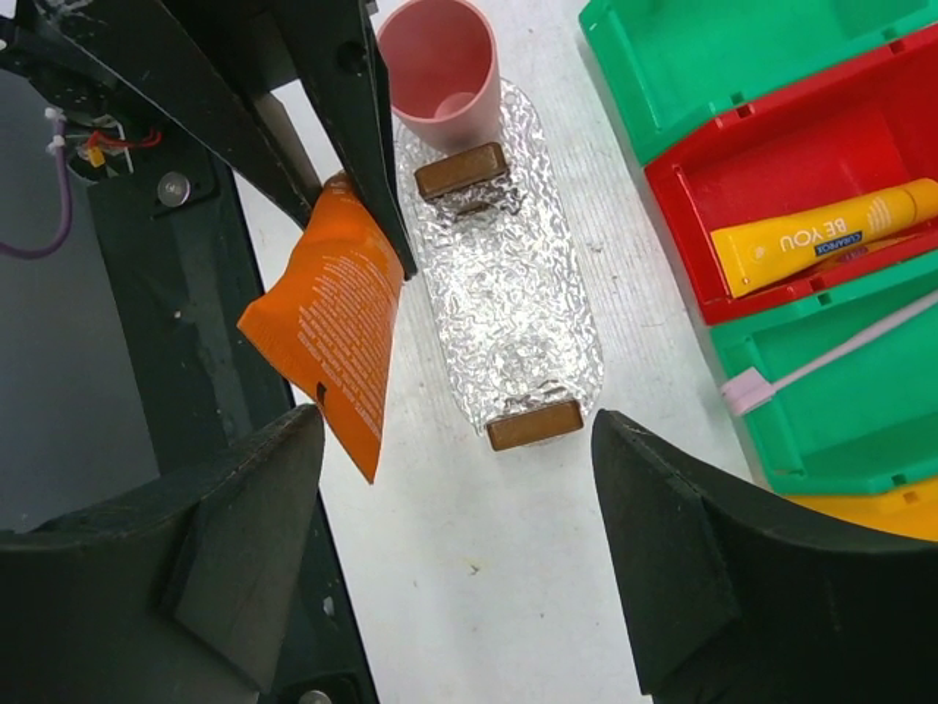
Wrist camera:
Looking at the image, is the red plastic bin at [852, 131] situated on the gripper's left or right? right
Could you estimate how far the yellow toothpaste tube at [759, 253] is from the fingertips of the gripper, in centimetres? 30.8
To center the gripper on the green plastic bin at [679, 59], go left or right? right
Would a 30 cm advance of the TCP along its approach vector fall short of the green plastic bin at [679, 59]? Yes
